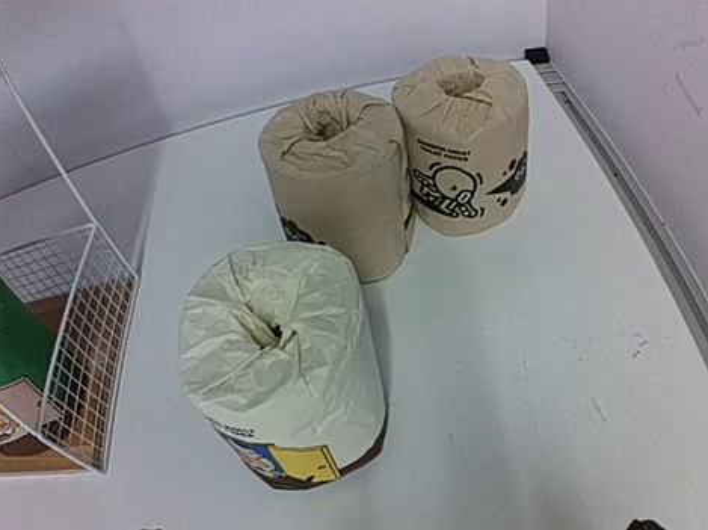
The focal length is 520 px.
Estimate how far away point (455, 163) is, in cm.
36.6
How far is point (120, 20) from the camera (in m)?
0.500
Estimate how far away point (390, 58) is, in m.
0.612
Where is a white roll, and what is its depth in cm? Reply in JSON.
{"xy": [278, 360], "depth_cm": 24.9}
